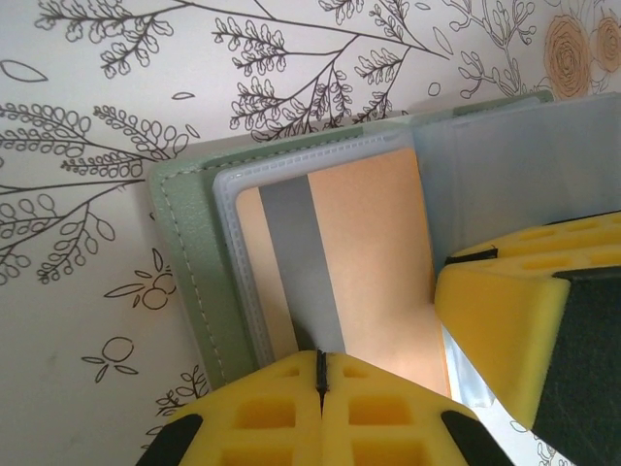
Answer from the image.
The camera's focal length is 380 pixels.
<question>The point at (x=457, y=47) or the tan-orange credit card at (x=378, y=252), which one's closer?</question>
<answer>tan-orange credit card at (x=378, y=252)</answer>
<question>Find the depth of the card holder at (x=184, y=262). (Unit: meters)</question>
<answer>0.086</answer>
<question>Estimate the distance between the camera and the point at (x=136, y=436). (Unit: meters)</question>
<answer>0.083</answer>
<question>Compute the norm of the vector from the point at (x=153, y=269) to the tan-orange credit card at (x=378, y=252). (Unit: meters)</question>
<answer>0.058</answer>
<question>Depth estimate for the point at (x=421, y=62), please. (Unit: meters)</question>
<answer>0.122</answer>
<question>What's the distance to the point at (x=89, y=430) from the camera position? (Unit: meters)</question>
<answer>0.079</answer>
